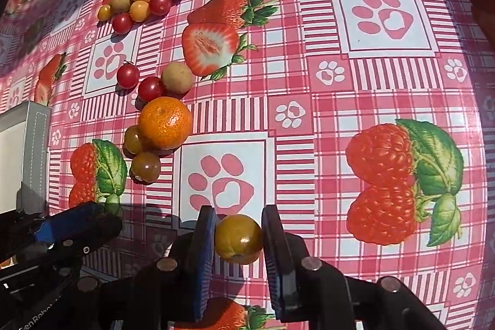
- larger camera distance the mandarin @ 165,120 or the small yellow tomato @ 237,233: mandarin
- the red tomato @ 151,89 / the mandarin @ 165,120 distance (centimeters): 4.3
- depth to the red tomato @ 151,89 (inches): 7.8
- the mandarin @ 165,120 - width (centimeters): 3.7
